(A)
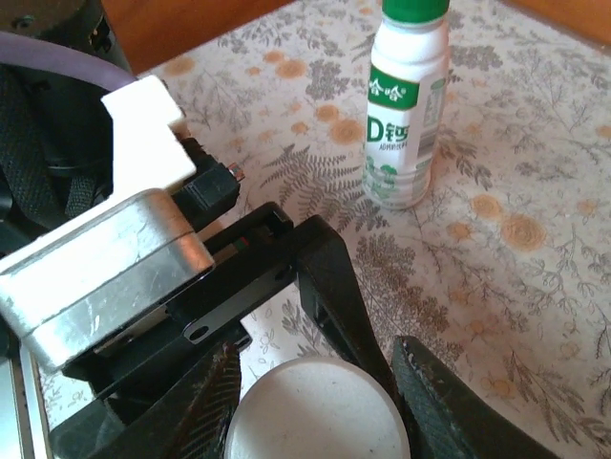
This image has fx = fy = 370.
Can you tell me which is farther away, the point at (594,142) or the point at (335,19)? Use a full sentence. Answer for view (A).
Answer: Of the pair the point at (594,142) and the point at (335,19), the one farther out is the point at (335,19).
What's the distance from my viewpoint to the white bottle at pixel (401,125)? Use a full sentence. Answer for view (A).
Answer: The white bottle at pixel (401,125) lies at roughly 27.6 cm from the camera.
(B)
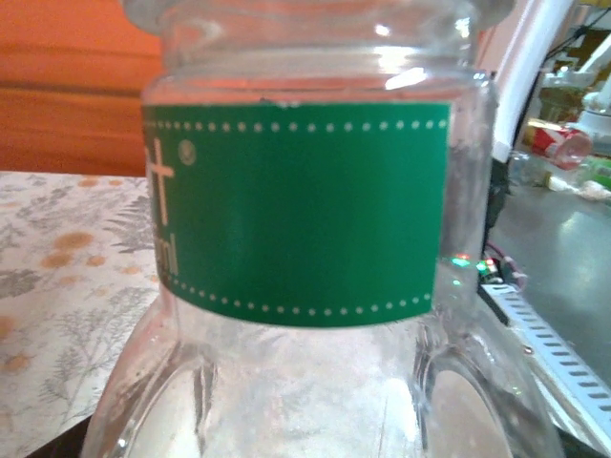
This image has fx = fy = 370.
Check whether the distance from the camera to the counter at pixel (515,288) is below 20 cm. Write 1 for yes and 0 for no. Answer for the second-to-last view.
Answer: 0
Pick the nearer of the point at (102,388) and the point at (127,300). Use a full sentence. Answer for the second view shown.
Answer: From the camera's viewpoint, the closer of the point at (102,388) and the point at (127,300) is the point at (102,388).
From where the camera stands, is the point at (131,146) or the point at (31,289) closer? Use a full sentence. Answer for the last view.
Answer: Comparing how far the point at (131,146) and the point at (31,289) are from the camera, the nearer is the point at (31,289).
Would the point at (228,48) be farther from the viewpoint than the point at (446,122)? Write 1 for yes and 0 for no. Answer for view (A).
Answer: 1
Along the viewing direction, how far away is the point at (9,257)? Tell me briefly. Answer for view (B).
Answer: The depth of the point at (9,257) is 39.3 cm.
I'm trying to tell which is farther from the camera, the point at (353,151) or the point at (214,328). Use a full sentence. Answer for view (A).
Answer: Of the point at (353,151) and the point at (214,328), the one with the larger depth is the point at (353,151).
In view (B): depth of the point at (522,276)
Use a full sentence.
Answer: The camera sees the point at (522,276) at a depth of 44.4 cm.
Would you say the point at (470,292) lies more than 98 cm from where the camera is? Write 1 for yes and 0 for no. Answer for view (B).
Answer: 0
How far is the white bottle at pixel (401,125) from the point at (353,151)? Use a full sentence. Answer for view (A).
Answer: The white bottle at pixel (401,125) and the point at (353,151) are 14.5 cm apart.
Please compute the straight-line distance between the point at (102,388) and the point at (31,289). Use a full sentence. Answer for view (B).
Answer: The distance separating the point at (102,388) and the point at (31,289) is roughly 15.3 cm.
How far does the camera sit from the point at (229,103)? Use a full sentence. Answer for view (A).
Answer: The point at (229,103) appears at a camera distance of 49.3 cm.
